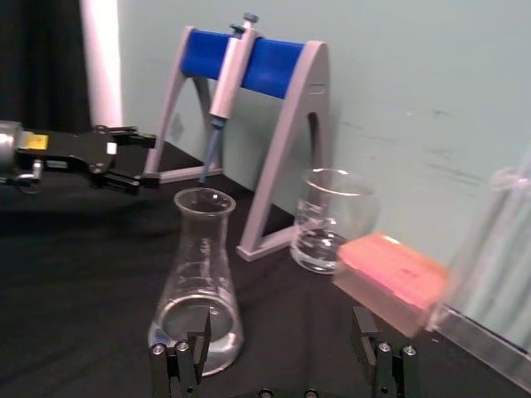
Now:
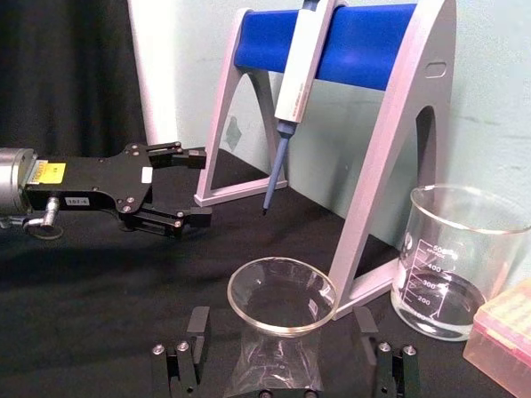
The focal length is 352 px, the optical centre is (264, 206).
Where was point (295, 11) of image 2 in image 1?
[227, 37]
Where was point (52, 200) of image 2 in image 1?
[38, 161]
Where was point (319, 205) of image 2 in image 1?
[246, 188]
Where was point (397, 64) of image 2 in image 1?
[291, 82]
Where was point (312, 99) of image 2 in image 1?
[239, 103]
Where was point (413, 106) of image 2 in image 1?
[302, 111]
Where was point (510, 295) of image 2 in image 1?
[362, 241]
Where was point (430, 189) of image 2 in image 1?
[318, 171]
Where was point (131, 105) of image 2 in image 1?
[79, 97]
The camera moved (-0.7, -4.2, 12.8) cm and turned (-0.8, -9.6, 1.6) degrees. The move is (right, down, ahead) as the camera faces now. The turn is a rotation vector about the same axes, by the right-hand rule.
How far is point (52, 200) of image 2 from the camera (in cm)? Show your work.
In image 1: (38, 161)
Lens distortion: small
Without the rotation = (38, 161) rotated by (0.8, 9.6, -1.6) degrees = (112, 165)
Disparity in x = 112 − 52 = 60 px
Pixels from centre = 112 − 264 = -152 px
Depth = (focal length × move right − pixels from centre × move ahead) / disparity = (352 × (-0.7) − (-152) × 12.8) / 60 = (-246.4 − (-1945.6)) / 60 = 1699.2 / 60 = 28.3 cm
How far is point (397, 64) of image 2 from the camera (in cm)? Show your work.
In image 1: (291, 82)
Lens distortion: small
Without the rotation = (291, 82) rotated by (0.8, 9.6, -1.6) degrees = (348, 71)
Disparity in x = 348 − 397 = -49 px
Pixels from centre = 348 − 264 = 84 px
Depth = (focal length × move right − pixels from centre × move ahead) / disparity = (352 × (-0.7) − 84 × 12.8) / (-49) = (-246.4 − 1075.2) / (-49) = -1321.6 / (-49) = 27.0 cm
